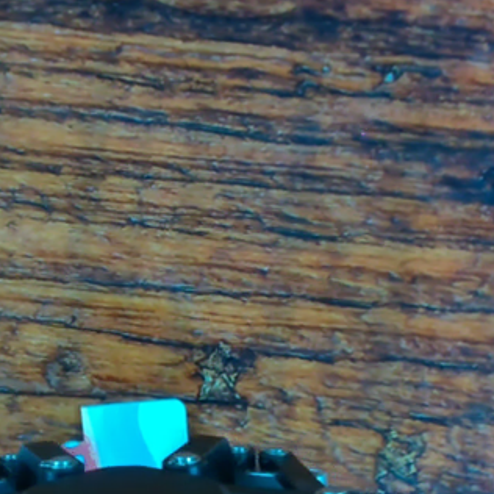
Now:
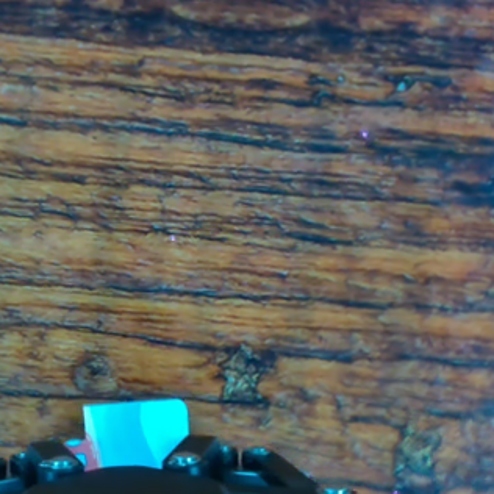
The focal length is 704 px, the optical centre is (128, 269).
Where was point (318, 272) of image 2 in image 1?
[300, 269]
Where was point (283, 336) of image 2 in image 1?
[263, 335]
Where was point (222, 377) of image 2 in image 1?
[200, 376]
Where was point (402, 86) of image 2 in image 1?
[390, 77]
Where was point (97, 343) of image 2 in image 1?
[70, 338]
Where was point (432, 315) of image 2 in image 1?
[418, 314]
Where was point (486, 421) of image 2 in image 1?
[474, 426]
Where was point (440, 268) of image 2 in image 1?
[427, 266]
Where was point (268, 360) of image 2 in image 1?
[247, 359]
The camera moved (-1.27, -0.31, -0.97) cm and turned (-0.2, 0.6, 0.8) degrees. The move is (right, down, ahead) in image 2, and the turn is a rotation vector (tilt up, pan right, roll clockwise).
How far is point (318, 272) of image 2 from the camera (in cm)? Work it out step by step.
Match in image 1: (300, 269)
Lens distortion: small
Corrected for the turn = (300, 269) rotated by (0.2, -0.6, -0.8) degrees = (292, 264)
Shift in x = 292 - 318 = -26 px
Pixels from centre = 292 - 128 = 164 px
Depth = (focal length · move right - pixels from centre · move ahead) / shift = (704 · (-1.27) - 164 · (-0.97)) / (-26) = (-894.08 - (-159.08)) / (-26) = -735 / (-26) = 28.3 cm
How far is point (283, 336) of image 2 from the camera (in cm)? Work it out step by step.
Match in image 1: (263, 335)
Lens distortion: small
Corrected for the turn = (263, 335) rotated by (0.2, -0.6, -0.8) degrees = (256, 331)
Shift in x = 256 - 283 = -27 px
Pixels from centre = 256 - 128 = 128 px
Depth = (focal length · move right - pixels from centre · move ahead) / shift = (704 · (-1.27) - 128 · (-0.97)) / (-27) = (-894.08 - (-124.16)) / (-27) = -769.92 / (-27) = 28.5 cm
